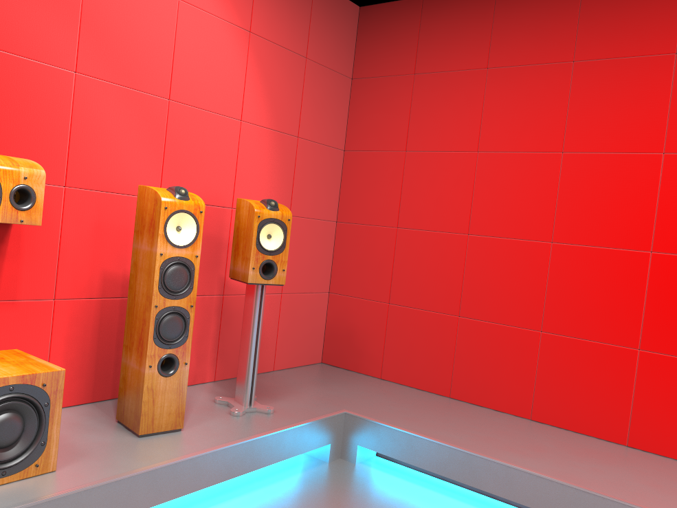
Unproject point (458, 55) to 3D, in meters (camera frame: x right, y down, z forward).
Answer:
(0.74, -1.23, 3.76)

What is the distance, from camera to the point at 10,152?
2.47 metres

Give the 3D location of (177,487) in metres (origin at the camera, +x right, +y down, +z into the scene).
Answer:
(-0.62, 0.90, 2.33)

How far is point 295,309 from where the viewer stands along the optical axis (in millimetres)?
4020

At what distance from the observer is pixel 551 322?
3369 millimetres

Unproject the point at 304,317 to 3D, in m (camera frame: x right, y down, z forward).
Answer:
(-0.23, 0.43, 4.10)

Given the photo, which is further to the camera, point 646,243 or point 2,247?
point 646,243

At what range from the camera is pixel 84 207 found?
2.75 meters

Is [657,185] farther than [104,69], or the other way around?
[657,185]

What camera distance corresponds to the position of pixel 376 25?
4130mm

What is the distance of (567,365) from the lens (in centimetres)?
331

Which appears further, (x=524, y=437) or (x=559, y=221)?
(x=559, y=221)

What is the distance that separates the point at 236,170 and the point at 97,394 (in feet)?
4.59

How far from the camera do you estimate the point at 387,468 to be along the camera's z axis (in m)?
3.14

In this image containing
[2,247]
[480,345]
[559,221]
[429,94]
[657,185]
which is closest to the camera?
[2,247]

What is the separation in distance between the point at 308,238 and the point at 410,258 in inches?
27.0

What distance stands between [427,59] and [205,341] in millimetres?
2226

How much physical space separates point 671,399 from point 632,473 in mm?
509

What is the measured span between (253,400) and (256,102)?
5.53ft

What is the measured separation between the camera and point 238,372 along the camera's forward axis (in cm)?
309

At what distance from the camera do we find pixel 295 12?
3.71 m

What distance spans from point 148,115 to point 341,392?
1.86 meters

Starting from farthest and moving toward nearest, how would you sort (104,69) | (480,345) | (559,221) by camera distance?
(480,345) → (559,221) → (104,69)
